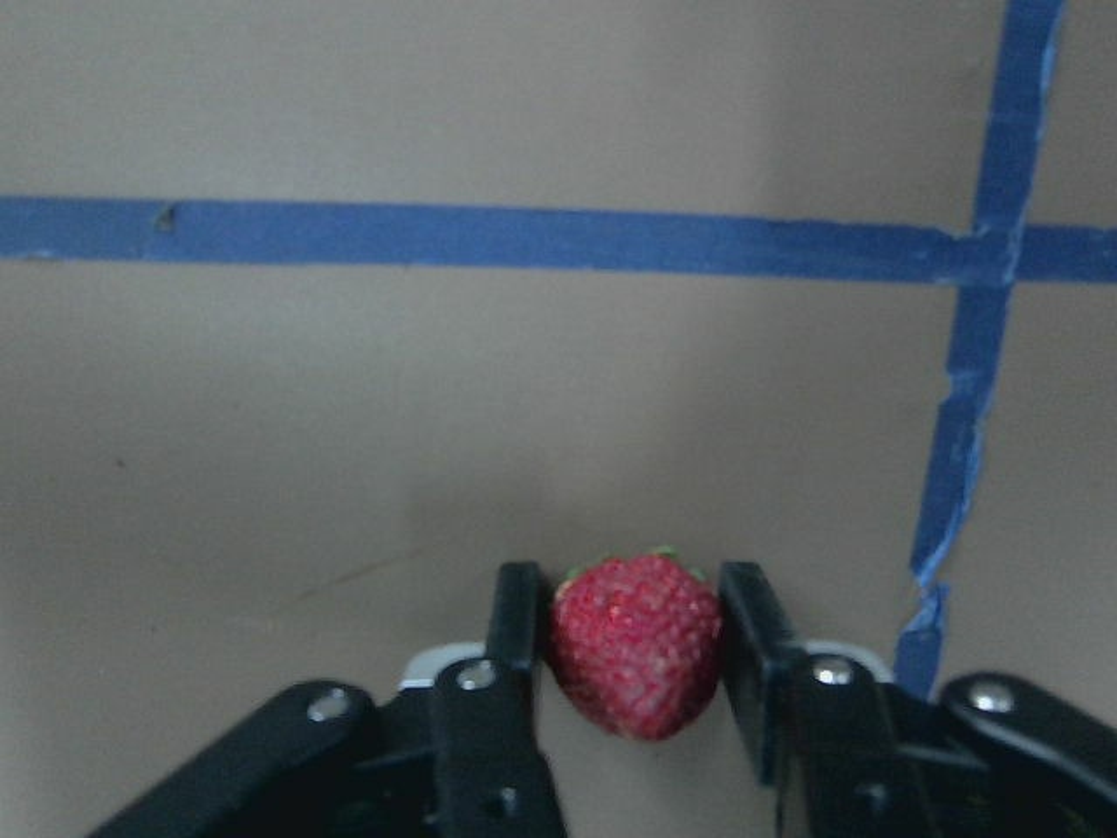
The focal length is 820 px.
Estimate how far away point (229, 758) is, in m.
0.095
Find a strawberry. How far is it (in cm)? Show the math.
Pixel: (634, 655)
Opposite edges: (630, 737), (639, 555)
Size in pixels = √((639 − 630)² + (737 − 555)²) = 182 px
True size ≈ 3.0 cm
Depth = focal length × true size / size in pixels = 820 × 3.0 / 182 = 13.5 cm
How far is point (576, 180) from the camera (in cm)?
13.3
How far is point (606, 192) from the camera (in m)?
0.134
